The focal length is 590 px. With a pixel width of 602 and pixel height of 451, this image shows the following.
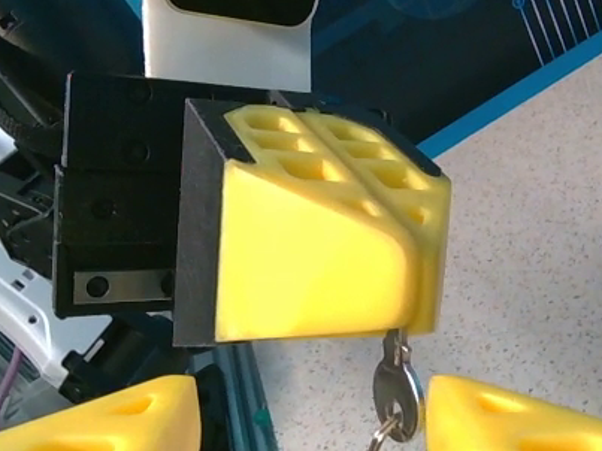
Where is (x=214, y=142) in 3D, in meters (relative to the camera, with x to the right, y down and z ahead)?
(-0.017, -0.016, 0.112)

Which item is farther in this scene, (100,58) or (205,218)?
(100,58)

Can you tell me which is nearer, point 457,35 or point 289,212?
point 289,212

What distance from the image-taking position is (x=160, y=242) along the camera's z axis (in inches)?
6.24

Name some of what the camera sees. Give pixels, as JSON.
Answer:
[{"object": "key", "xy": [395, 380]}]

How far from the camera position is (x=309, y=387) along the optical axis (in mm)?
511

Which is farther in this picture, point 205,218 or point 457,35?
point 457,35

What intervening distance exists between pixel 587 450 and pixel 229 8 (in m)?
0.125

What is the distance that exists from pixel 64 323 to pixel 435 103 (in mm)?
558

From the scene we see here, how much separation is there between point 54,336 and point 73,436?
1.188 feet

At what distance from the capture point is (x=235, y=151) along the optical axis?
0.110 metres

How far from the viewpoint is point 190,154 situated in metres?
0.126

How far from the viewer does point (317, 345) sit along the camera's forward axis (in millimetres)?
551

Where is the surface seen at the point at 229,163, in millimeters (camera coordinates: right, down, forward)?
(-13, -11, 105)

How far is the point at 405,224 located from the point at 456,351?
389 mm

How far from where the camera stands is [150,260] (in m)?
0.161

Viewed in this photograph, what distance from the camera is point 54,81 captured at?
0.204 m

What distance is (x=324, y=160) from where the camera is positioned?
0.115 meters
